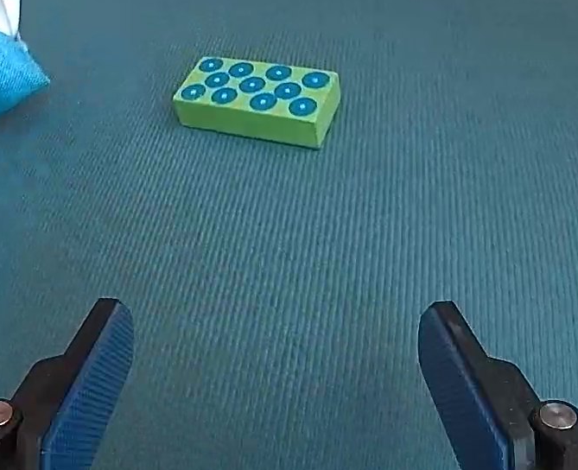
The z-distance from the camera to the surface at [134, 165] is 8.0 in.
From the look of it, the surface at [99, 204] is 7.6 in from the camera.
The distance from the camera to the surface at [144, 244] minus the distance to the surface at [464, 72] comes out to -1.1 in.
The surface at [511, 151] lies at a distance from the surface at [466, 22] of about 3.3 in.
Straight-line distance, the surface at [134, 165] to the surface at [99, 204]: 0.8 in.
